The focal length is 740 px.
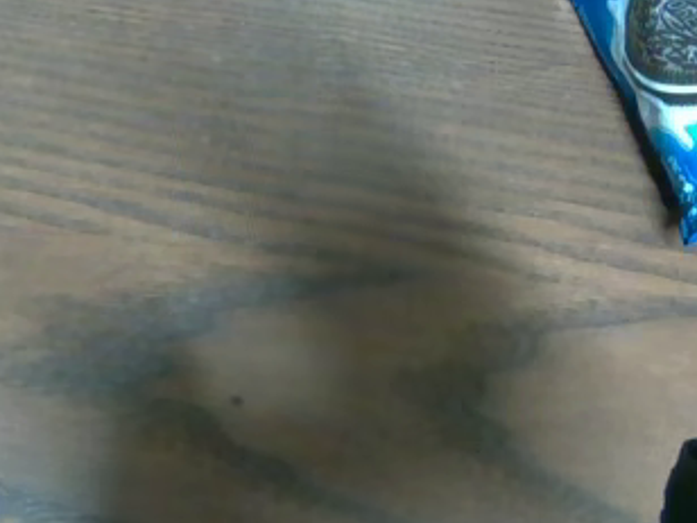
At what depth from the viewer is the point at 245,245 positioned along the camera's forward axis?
211mm

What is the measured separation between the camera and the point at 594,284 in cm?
21.7

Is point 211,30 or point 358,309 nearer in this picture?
point 358,309

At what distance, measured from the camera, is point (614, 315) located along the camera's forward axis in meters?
0.213

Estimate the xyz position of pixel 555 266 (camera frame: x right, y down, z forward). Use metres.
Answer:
(0.060, 0.001, 0.217)

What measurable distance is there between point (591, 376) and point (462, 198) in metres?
0.062

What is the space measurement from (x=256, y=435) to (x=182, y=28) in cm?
13.2

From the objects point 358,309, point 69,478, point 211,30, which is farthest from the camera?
point 211,30

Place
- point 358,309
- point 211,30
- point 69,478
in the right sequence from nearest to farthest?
point 69,478 → point 358,309 → point 211,30

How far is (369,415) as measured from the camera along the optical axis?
19.7 cm

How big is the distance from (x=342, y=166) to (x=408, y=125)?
26 mm

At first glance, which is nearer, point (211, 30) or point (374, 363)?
point (374, 363)

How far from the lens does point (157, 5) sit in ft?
0.780

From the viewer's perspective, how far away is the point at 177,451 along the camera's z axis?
189 millimetres

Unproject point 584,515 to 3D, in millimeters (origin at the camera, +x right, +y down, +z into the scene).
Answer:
(60, 64, 193)

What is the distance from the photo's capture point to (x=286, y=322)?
0.669 ft

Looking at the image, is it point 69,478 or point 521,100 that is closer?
point 69,478

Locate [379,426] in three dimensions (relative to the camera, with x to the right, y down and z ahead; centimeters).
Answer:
(0.8, 4.3, 19.6)

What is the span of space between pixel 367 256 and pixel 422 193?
27 millimetres

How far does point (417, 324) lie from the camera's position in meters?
0.207

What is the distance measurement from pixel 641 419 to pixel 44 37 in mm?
213

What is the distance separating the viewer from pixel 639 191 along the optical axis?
0.751ft

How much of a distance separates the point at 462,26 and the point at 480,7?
0.011 m
